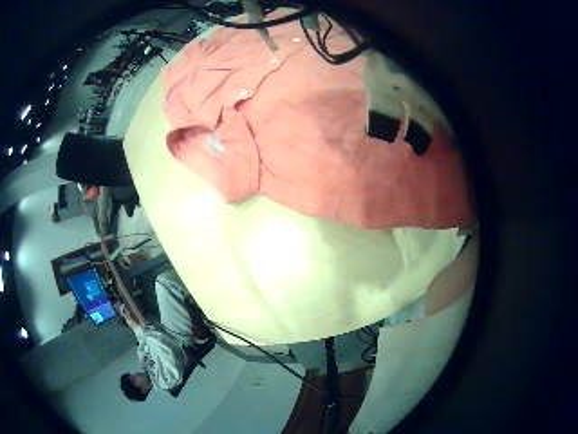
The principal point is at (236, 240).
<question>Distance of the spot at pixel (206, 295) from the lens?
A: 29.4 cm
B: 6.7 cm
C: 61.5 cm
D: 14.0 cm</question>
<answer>A</answer>
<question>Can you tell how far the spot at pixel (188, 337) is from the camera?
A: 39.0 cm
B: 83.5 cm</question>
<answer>B</answer>
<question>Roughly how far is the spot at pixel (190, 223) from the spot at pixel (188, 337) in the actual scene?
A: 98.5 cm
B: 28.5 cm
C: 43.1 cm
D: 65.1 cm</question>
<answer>A</answer>
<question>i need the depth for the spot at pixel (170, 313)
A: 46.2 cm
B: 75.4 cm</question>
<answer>B</answer>
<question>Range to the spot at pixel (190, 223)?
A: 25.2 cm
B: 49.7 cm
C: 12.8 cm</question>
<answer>A</answer>
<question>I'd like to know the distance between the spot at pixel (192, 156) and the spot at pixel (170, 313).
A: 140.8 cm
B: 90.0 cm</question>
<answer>B</answer>
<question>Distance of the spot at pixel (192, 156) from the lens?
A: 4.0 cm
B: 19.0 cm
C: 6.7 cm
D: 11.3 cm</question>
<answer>B</answer>
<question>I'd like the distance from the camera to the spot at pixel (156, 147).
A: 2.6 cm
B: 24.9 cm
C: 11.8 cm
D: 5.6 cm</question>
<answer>B</answer>
